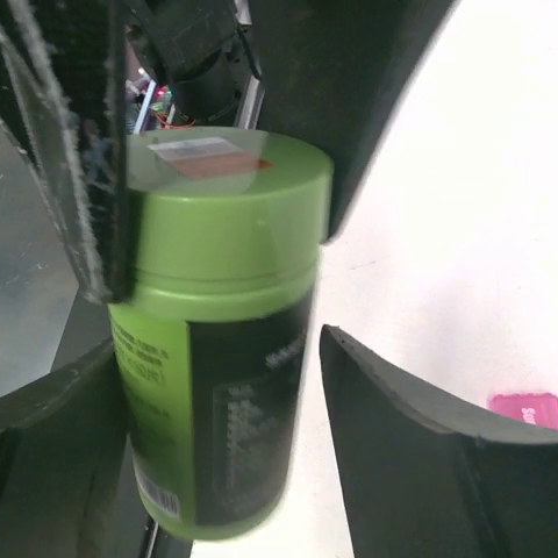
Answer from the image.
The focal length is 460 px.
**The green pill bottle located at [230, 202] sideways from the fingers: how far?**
0.001 m to the right

